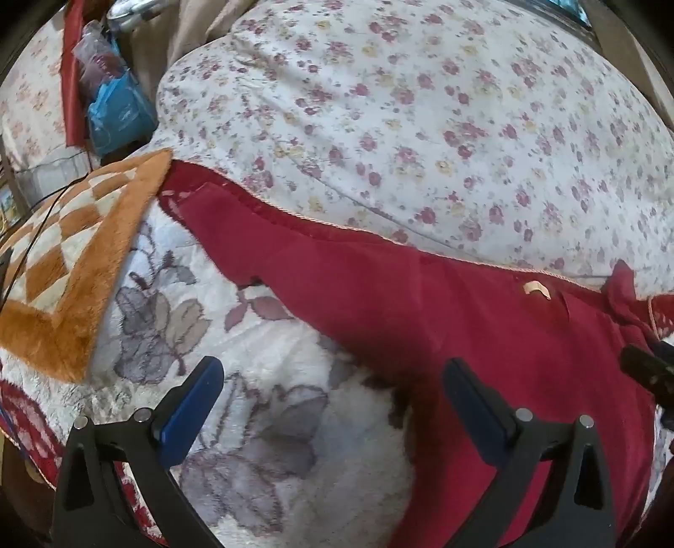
**Question:** does point column 293, row 450 sit closer to the lens than point column 322, row 319 does
**Answer:** Yes.

**Question:** Depth to point column 297, row 375, please. (Unit: m)
**Answer:** It's 0.190 m away.

**Question:** Quick one: depth of point column 453, row 113 (m)?
**Answer:** That's 0.305 m.

**Question:** What's the spatial distance between point column 287, row 418 and point column 130, row 288 (m)?
**Answer:** My estimate is 0.209 m.

**Question:** Tell me which of point column 130, row 288 and point column 287, row 418 sits nearer to the lens.
**Answer:** Looks like point column 287, row 418.

